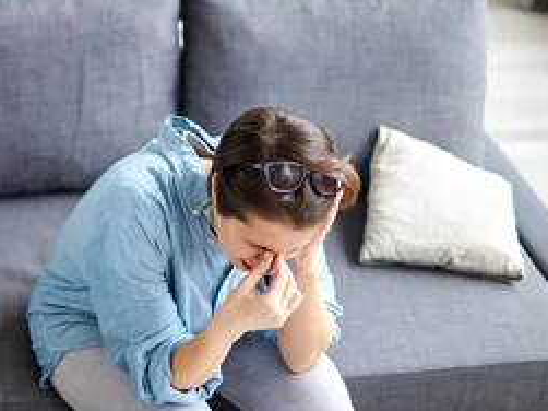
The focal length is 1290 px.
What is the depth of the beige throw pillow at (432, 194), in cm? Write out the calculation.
Edge pixels: (358, 252), (522, 252)
Physical span: about 30.4 cm
Span in the image = 522 - 358 = 164 px
Distance = focal length * physical span / span in the image = 1290 * 30.4 / 164 = 239.1 cm
